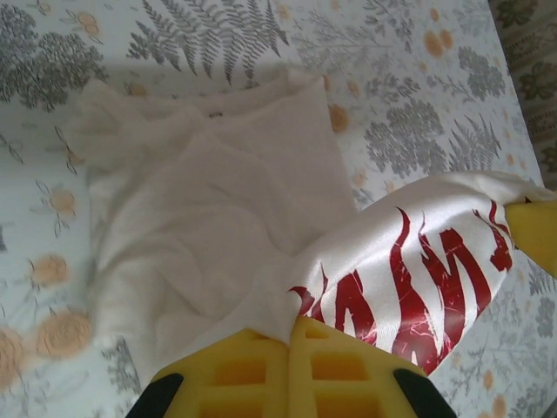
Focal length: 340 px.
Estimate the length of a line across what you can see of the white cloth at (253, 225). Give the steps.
Actual size ≈ 23.9 cm
Endpoints: (92, 233), (503, 214)
Size in the image = √((503 − 92)² + (233 − 214)²) = 411 px
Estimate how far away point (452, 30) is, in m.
0.507
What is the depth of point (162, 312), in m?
0.234
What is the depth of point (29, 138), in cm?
21.2
